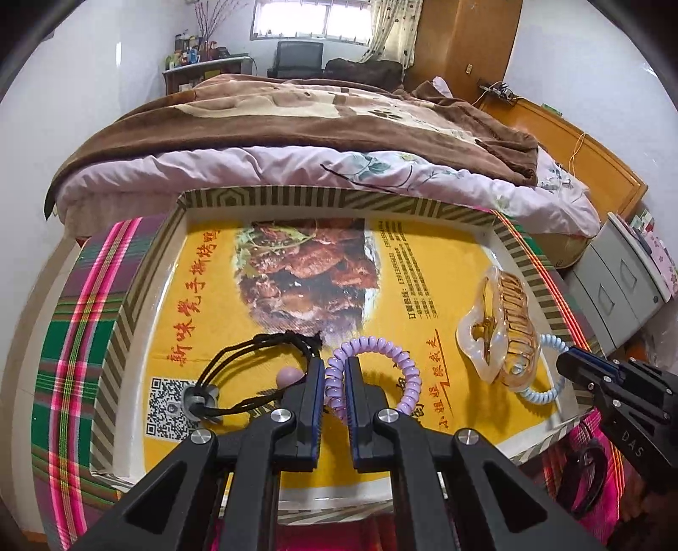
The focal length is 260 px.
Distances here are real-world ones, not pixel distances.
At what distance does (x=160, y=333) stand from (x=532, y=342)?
0.781 ft

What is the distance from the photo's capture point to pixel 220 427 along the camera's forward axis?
118 millimetres

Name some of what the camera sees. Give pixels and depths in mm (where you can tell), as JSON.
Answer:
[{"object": "purple coil hair tie", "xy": [406, 360]}, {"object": "brown blanket", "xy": [296, 110], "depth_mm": 659}, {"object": "plaid cloth", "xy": [76, 321]}, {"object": "shallow box lid", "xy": [263, 195], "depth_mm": 212}, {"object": "black cord bracelet", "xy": [237, 360]}, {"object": "mauve bead", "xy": [289, 377], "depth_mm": 133}]

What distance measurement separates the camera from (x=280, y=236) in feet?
0.702

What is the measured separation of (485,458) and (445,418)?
94 mm

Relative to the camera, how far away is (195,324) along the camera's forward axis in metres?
0.153

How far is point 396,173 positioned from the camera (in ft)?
1.546

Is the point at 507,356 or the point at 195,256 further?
the point at 195,256

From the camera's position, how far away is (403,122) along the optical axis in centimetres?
78.5

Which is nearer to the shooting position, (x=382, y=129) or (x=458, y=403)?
(x=458, y=403)

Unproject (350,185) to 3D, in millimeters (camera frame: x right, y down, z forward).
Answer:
(27, -212, 467)

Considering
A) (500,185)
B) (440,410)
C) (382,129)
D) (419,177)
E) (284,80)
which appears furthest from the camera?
(284,80)

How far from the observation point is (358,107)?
0.864m

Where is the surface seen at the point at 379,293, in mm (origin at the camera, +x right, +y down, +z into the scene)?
(32, -2, 188)

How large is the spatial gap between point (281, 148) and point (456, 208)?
0.375 meters

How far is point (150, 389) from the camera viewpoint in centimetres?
12.2

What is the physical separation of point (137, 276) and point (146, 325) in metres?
0.034

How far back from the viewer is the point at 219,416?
0.398 ft
